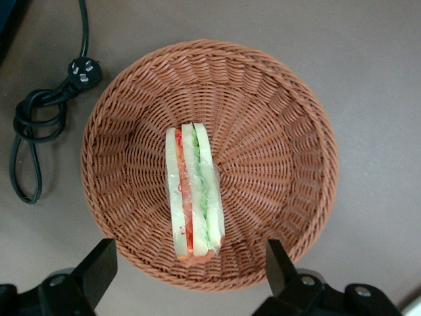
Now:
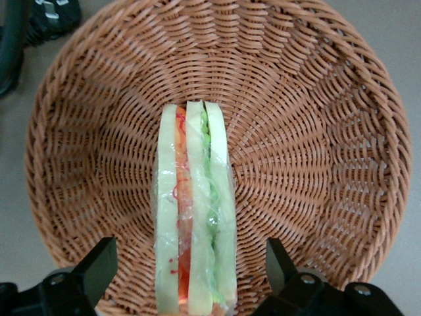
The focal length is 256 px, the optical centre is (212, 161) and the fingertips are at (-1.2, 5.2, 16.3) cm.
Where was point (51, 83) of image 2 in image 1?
[92, 127]
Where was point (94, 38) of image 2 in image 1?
[115, 94]
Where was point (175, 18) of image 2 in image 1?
[166, 71]
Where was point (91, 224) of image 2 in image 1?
[129, 215]
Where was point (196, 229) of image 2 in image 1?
[193, 208]
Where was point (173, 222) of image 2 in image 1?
[180, 206]
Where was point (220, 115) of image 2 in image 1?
[204, 132]
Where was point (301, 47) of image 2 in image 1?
[253, 78]
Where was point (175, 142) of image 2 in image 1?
[176, 155]
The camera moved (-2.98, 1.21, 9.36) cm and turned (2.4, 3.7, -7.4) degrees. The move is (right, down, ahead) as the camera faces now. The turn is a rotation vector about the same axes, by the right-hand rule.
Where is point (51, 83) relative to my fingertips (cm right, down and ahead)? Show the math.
Same point in image 1: (92, 127)
Lens distortion: small
With the camera's turn undone = (92, 127) rotated by (-2.4, -3.7, 7.4) degrees = (77, 120)
Shift in y = 120 − 83 = 37 px
Pixels from centre = 120 − 161 = -41 px
Depth = (focal length × move down − pixels from centre × move ahead) / shift = (256 × 1.21 − (-41) × 9.36) / 37 = (309.76 − (-383.76)) / 37 = 693.52 / 37 = 18.7 cm
Right of the camera = (x − centre x) × depth / focal length = (51 − 212) × 18.7 / 256 = -11.8 cm
Down from the camera = (y − centre y) × depth / focal length = (83 − 161) × 18.7 / 256 = -5.7 cm
From the fingertips = (right, down, depth) − fingertips = (-11.8, -5.7, 18.7) − (-1.2, 5.2, 16.3) = (-10.6, -10.9, 2.4) cm
Between the fingers? no
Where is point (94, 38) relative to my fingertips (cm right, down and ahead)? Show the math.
Same point in image 1: (115, 94)
Lens distortion: small
With the camera's turn undone = (115, 94) rotated by (-2.4, -3.7, 7.4) degrees = (106, 91)
Shift in y = 91 − 38 = 53 px
Pixels from centre = 91 − 161 = -70 px
Depth = (focal length × move down − pixels from centre × move ahead) / shift = (256 × 1.21 − (-70) × 9.36) / 53 = (309.76 − (-655.2)) / 53 = 964.96 / 53 = 18.2 cm
Right of the camera = (x − centre x) × depth / focal length = (94 − 212) × 18.2 / 256 = -8.4 cm
Down from the camera = (y − centre y) × depth / focal length = (38 − 161) × 18.2 / 256 = -8.7 cm
From the fingertips = (right, down, depth) − fingertips = (-8.4, -8.7, 18.2) − (-1.2, 5.2, 16.3) = (-7.2, -13.9, 1.9) cm
Between the fingers? no
